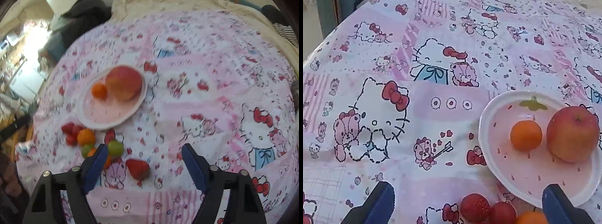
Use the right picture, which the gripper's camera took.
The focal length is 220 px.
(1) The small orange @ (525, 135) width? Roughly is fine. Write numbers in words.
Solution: Four centimetres
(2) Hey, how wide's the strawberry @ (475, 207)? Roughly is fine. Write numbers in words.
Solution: Three centimetres
